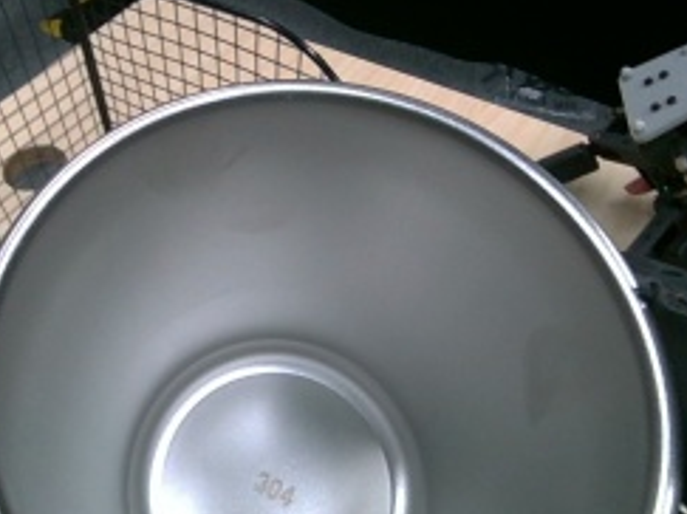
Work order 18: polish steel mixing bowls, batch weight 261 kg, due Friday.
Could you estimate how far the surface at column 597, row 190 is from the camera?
Roughly 47.5 cm.
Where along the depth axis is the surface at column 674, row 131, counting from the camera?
Roughly 33.8 cm.
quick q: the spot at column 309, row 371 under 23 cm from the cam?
yes
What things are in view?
A large metal bowl, black mesh, a wood-look surface, dark cloth-like material, and some black and grey hardware.
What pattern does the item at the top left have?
It has a grid of thin dark lines, like wire mesh.
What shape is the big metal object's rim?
The rim is round.
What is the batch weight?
261 kg
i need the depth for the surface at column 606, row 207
46.5 cm.
